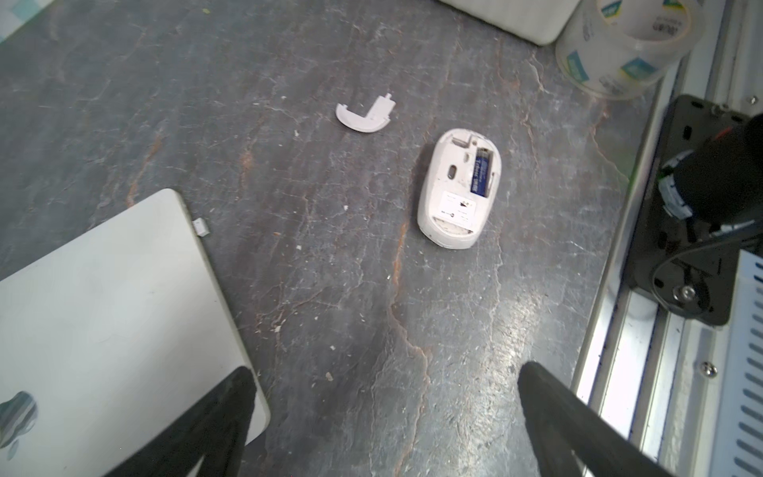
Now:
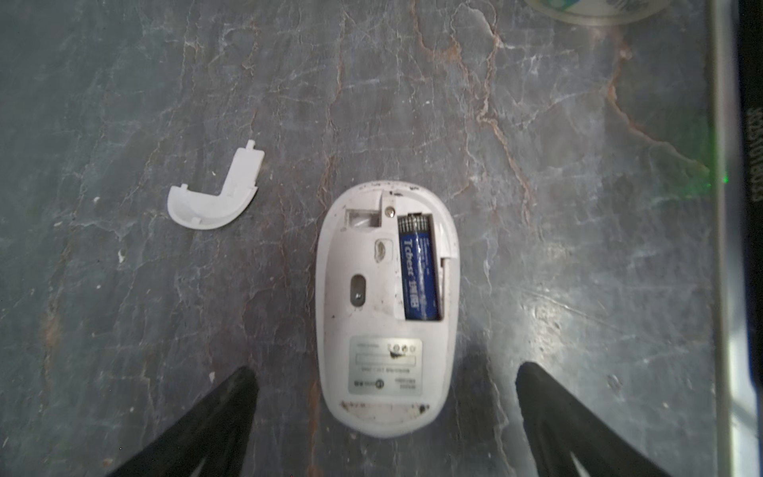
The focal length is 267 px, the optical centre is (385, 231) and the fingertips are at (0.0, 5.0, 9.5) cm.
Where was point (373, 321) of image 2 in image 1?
[456, 187]
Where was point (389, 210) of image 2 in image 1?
[474, 142]
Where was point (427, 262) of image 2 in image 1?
[484, 173]
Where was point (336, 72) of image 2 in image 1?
[445, 73]
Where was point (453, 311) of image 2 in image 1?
[493, 195]
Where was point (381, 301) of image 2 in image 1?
[461, 180]
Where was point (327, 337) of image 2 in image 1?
[433, 187]
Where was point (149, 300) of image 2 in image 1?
[312, 160]
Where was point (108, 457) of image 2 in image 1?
[278, 232]
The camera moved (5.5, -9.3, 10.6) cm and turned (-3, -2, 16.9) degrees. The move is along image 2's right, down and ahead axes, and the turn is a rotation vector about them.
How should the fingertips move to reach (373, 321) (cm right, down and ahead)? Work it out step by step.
In image 1: (456, 187)
Lens distortion: small
Without the rotation = (456, 187) rotated by (3, 2, -16.9) degrees = (449, 152)
Shift in y = 152 - 321 = -169 px
Pixels from centre = 152 - 231 = -79 px
Depth = (focal length × move down - pixels from centre × move ahead) / shift = (267 × (-9.3) - (-79) × 10.6) / (-169) = (-2483.1 - (-837.4)) / (-169) = -1645.7 / (-169) = 9.7 cm
Right of the camera ≈ -0.4 cm
Down from the camera ≈ 3.1 cm
Offset = (right, down, depth) - fingertips = (-0.4, 3.1, 9.7) - (0.0, 5.0, 9.5) = (-0.4, -1.9, 0.2) cm
Between the fingers? maybe
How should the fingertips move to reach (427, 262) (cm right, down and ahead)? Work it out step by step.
In image 1: (484, 173)
Lens distortion: small
Without the rotation = (484, 173) rotated by (3, 2, -16.9) degrees = (472, 129)
Shift in y = 129 - 262 = -133 px
Pixels from centre = 129 - 231 = -102 px
Depth = (focal length × move down - pixels from centre × move ahead) / shift = (267 × (-9.3) - (-102) × 10.6) / (-133) = (-2483.1 - (-1081.2)) / (-133) = -1401.9 / (-133) = 10.5 cm
Right of the camera = (x - centre x) × depth / focal length = (427 - 385) × 10.5 / 267 = 1.7 cm
Down from the camera = (y - centre y) × depth / focal length = (262 - 231) × 10.5 / 267 = 1.2 cm
Offset = (right, down, depth) - fingertips = (1.7, 1.2, 10.5) - (0.0, 5.0, 9.5) = (1.7, -3.8, 1.0) cm
Between the fingers? no
